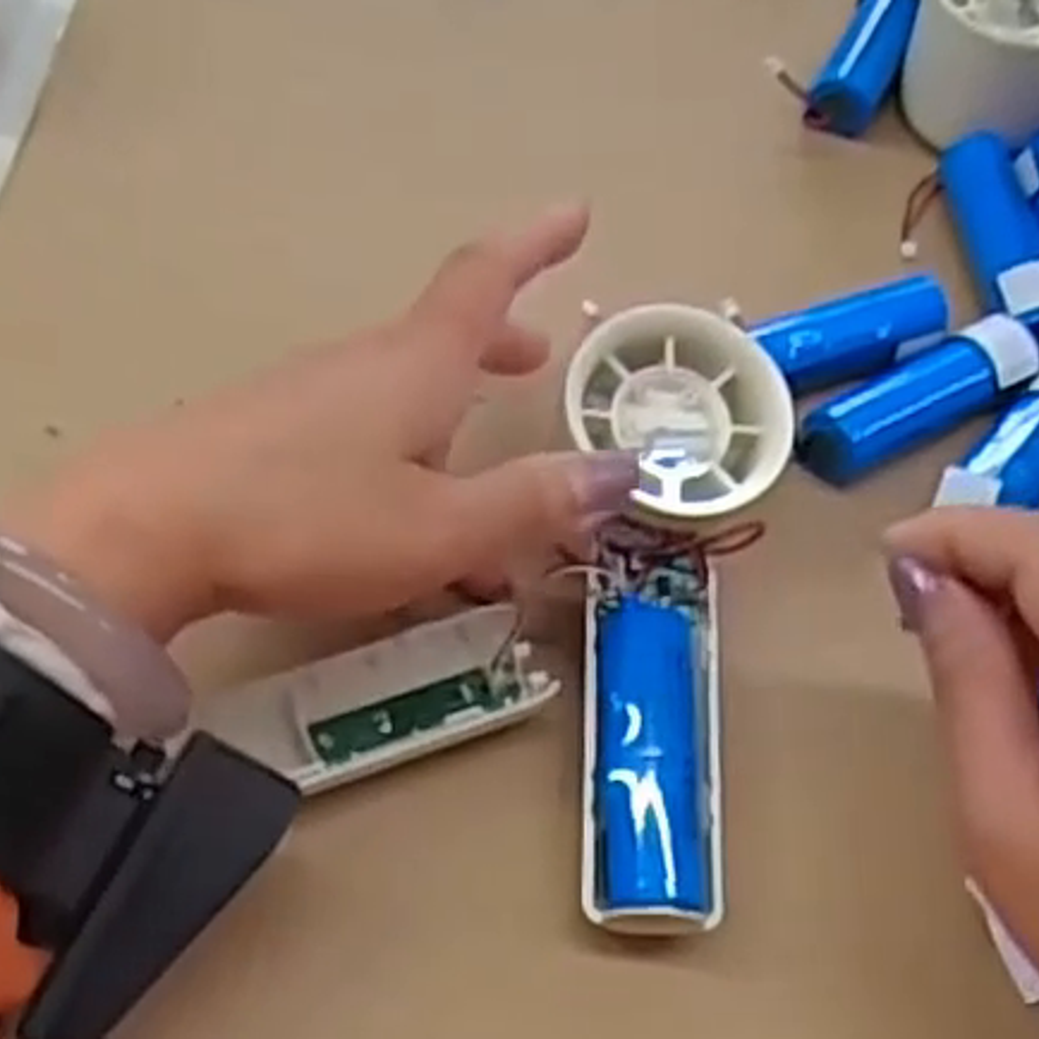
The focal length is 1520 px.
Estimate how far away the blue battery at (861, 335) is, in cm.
44.1
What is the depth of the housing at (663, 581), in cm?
37.7
